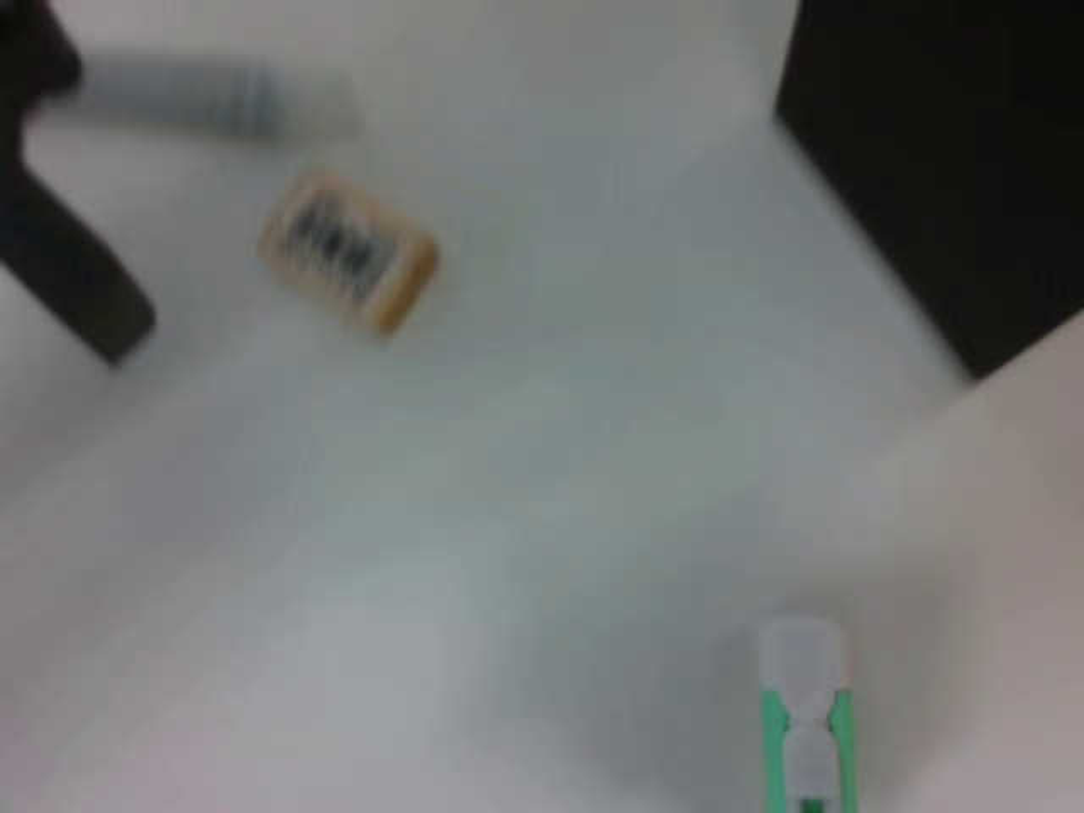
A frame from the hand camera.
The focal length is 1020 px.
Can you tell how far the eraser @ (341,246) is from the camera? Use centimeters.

About 21.4 centimetres.

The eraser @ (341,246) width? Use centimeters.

About 2.4 centimetres.

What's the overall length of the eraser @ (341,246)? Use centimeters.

About 3.5 centimetres.

